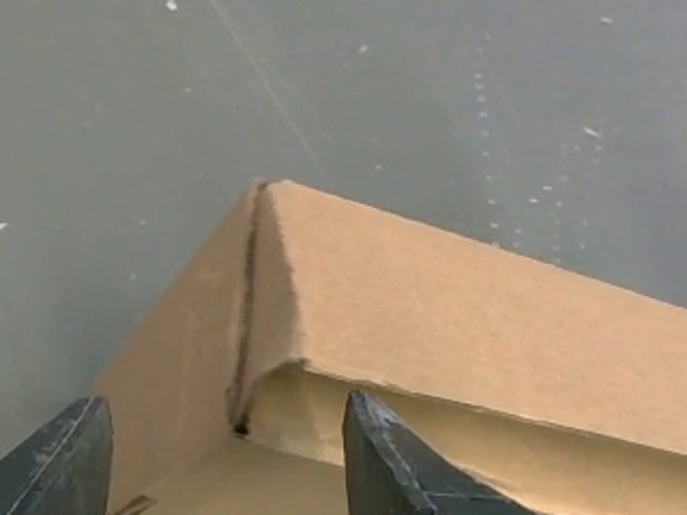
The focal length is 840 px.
depth from camera for the spot at (585, 48)
Roughly is fine.
Answer:
0.59 m
how much deeper in the frame is the spot at (683, 282) than the spot at (18, 391)
Roughly is fine.
Answer:
0.22 m
Of the spot at (649, 492) and the spot at (1, 477), which is a longer way from the camera?
Answer:
the spot at (649, 492)
How far from the camera would you say the spot at (269, 333) is? Roughly is fine.
Answer:
0.16 m
Tell me if the spot at (419, 142) is beyond 0.2 m from the camera. (yes/no)
Answer:
yes
What's the length of the vector from the spot at (649, 492) to the spot at (585, 48)? Roughly is fine.
Answer:
0.45 m
Work out how far the spot at (419, 142) is from the spot at (269, 333). Roughly is fine.
Answer:
0.33 m
